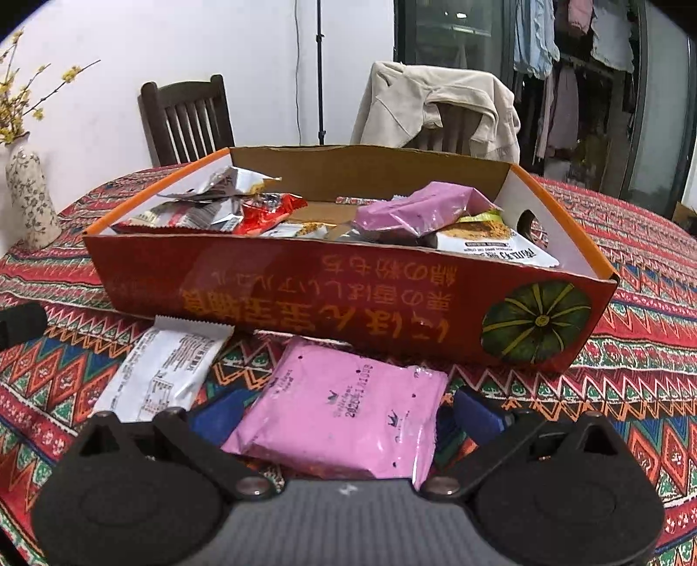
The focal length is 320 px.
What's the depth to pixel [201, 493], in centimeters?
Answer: The depth is 4.9cm.
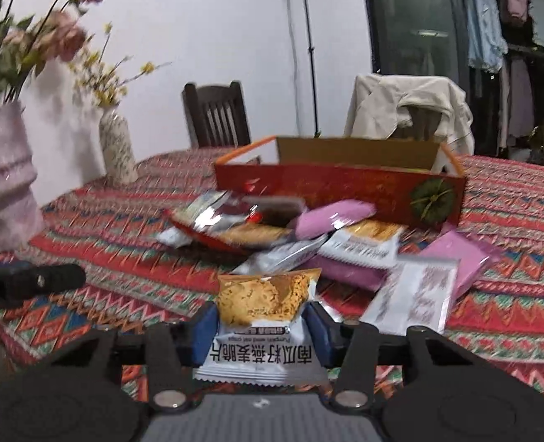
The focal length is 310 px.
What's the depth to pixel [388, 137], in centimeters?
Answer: The depth is 123.3cm.
